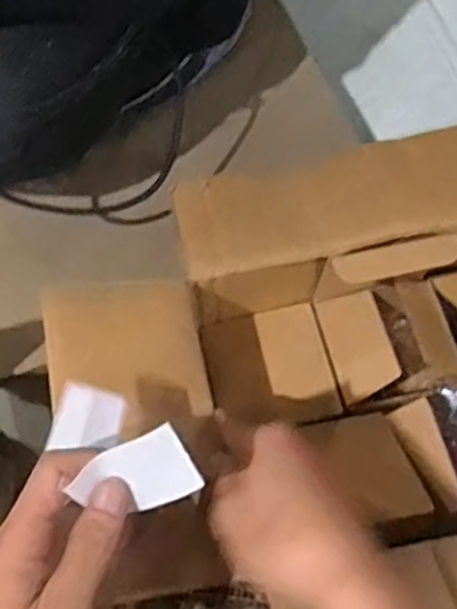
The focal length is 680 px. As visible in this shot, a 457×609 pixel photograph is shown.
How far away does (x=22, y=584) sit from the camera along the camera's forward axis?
10.86 inches

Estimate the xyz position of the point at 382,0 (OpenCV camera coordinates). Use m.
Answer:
(0.179, -0.353, 0.776)

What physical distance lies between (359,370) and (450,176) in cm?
16.4

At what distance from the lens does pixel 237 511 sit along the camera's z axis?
0.34m

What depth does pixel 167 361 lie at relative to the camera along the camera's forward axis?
438 millimetres

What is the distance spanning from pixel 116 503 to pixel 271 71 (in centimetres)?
47.1

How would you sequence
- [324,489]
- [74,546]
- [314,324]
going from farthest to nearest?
[314,324] → [324,489] → [74,546]

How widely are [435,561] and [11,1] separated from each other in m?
0.43

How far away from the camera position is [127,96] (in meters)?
0.51

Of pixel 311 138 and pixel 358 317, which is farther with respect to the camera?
pixel 311 138

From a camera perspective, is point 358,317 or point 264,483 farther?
point 358,317

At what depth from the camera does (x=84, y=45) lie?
17.62 inches

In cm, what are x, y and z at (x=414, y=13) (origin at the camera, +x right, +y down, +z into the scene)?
(21.2, -33.2, 76.5)

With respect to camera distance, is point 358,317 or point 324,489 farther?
point 358,317

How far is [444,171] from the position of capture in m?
0.53

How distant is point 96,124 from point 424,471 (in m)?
0.34

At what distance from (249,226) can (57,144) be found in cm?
15.3

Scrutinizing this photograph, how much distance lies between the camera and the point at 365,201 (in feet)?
1.69

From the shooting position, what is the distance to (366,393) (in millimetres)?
517

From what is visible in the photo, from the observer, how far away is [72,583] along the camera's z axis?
278mm

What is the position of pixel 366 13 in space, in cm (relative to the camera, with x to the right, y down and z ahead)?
(15.9, -33.5, 77.0)

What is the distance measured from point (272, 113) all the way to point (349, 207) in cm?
15.7

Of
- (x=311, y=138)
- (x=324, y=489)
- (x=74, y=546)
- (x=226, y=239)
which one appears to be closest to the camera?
(x=74, y=546)
